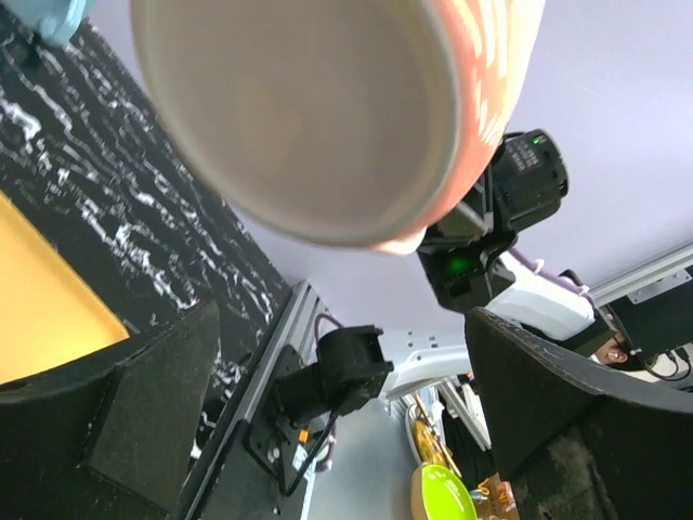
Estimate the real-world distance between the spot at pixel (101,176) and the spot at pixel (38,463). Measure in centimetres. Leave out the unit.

47.7

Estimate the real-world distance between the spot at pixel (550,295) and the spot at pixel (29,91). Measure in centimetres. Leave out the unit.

57.9

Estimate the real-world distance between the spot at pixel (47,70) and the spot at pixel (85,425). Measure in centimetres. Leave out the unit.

55.5

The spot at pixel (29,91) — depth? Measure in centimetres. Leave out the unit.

43.2

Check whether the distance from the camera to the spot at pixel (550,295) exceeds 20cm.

Yes

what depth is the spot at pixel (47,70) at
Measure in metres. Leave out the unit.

0.472

